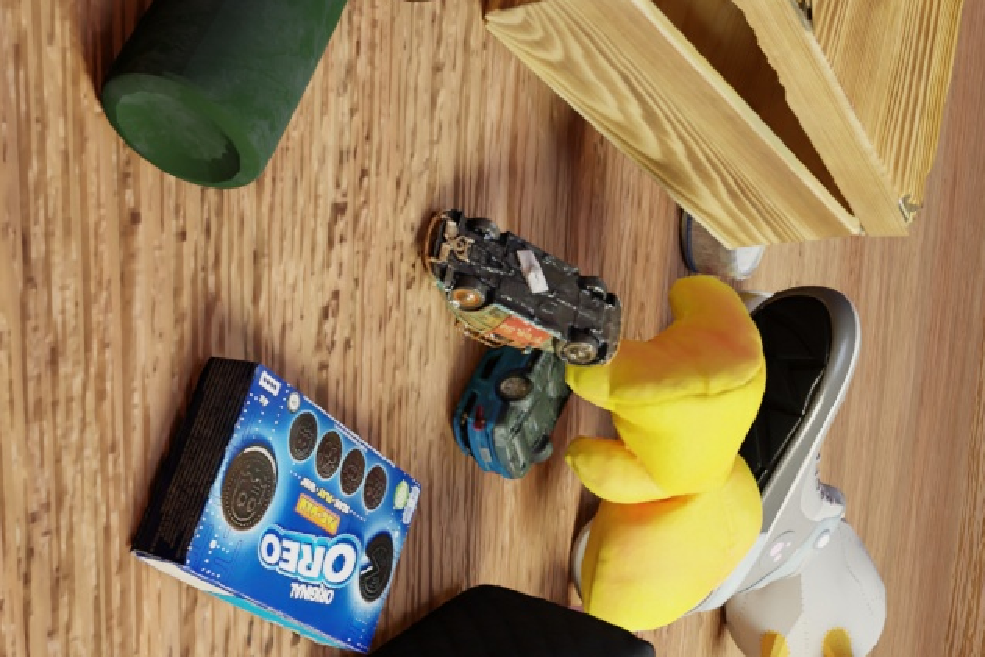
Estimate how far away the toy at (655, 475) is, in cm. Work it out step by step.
Edge pixels: (679, 278), (679, 618)
Physical span ≈ 18.9 cm
Span in the image = 618 − 278 = 340 px
Focal length ≈ 1430 px
Depth = focal length × physical span ÷ span in the image = 1430 × 18.9 ÷ 340 = 79.5 cm
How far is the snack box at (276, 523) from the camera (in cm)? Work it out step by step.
Edge pixels: (166, 448), (403, 551)
Physical span ≈ 10.5 cm
Span in the image = √((403 − 166)² + (551 − 448)²) = 258 px
Depth = focal length × physical span ÷ span in the image = 1430 × 10.5 ÷ 258 = 58.2 cm
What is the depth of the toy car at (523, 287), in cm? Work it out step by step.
Edge pixels: (424, 246), (617, 350)
Physical span ≈ 10.8 cm
Span in the image = √((617 − 424)² + (350 − 246)²) = 219 px
Depth = focal length × physical span ÷ span in the image = 1430 × 10.8 ÷ 219 = 70.5 cm
